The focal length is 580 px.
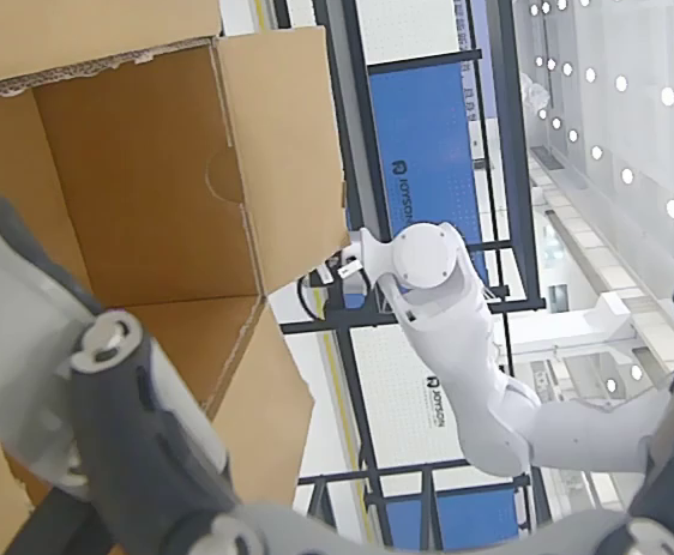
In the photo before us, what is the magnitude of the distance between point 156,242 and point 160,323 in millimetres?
66

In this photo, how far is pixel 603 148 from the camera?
6931mm

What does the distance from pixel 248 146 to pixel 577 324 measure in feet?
20.342

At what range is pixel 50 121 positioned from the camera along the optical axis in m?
0.474

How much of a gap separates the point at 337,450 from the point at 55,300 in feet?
12.179

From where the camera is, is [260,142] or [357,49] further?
[357,49]

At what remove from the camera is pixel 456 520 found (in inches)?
145.16

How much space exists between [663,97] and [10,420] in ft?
22.691

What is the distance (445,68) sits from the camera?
3.034m

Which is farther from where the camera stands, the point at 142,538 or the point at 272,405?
the point at 272,405

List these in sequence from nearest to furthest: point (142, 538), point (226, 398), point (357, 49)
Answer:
point (142, 538), point (226, 398), point (357, 49)

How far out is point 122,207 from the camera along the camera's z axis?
497mm

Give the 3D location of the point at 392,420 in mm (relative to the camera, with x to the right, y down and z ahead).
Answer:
(355, 883, 3764)

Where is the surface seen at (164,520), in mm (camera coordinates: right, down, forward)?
(-21, 30, 79)

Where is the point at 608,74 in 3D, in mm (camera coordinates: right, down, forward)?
(3443, -2545, 6642)

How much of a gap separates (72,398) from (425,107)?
3.253 meters

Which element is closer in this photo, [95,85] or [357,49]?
[95,85]

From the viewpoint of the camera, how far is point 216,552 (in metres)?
0.067

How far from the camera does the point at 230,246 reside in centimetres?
50.4

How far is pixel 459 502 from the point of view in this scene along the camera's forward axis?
3.699m

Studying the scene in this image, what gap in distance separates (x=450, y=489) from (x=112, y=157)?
3519 mm

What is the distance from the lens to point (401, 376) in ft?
11.892

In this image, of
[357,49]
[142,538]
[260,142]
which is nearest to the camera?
[142,538]
